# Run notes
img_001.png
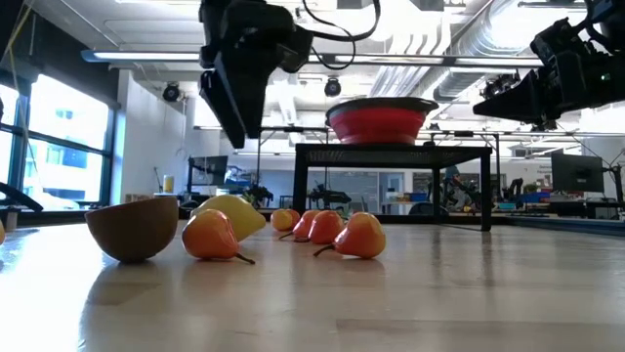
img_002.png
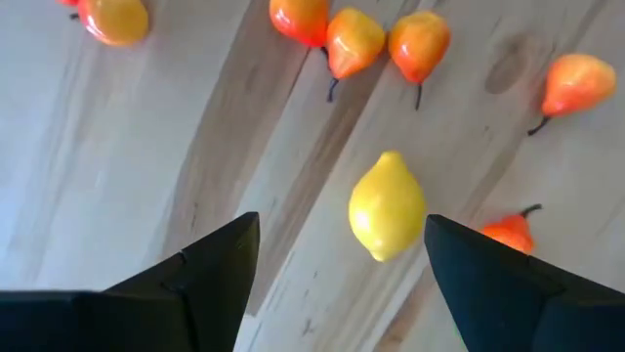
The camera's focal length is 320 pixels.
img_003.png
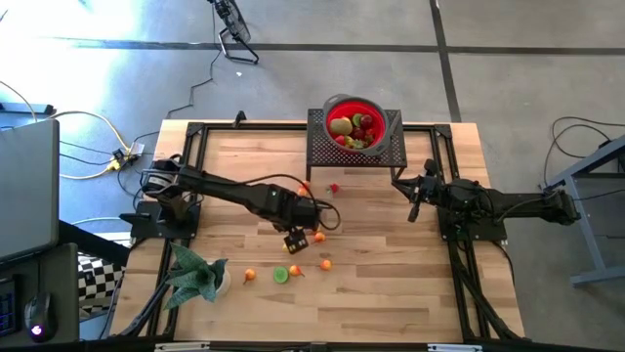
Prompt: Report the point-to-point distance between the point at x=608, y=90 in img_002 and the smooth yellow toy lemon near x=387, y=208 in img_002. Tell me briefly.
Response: Approximately 12.9 centimetres.

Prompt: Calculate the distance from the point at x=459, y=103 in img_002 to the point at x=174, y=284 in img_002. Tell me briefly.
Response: Just about 18.9 centimetres.

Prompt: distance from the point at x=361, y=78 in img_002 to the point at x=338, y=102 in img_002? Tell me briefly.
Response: Around 2.1 centimetres, point to point.

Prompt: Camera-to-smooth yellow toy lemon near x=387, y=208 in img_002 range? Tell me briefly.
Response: Estimated at 17.0 centimetres.

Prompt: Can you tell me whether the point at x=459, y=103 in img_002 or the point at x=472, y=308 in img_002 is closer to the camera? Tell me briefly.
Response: Looks like the point at x=472, y=308 in img_002.

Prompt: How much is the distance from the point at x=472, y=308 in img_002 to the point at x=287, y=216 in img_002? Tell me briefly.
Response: It's about 14.4 centimetres.

